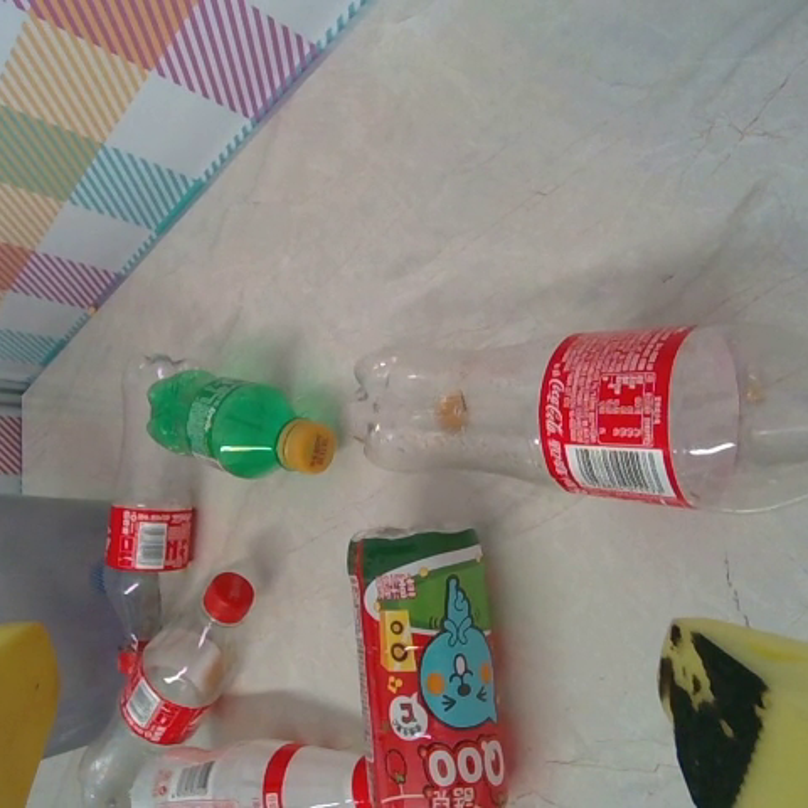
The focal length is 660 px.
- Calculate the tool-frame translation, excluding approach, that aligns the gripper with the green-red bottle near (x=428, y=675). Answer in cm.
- Right 3.2 centimetres and down 14.7 centimetres.
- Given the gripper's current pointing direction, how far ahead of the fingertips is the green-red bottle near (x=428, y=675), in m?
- About 0.127 metres.
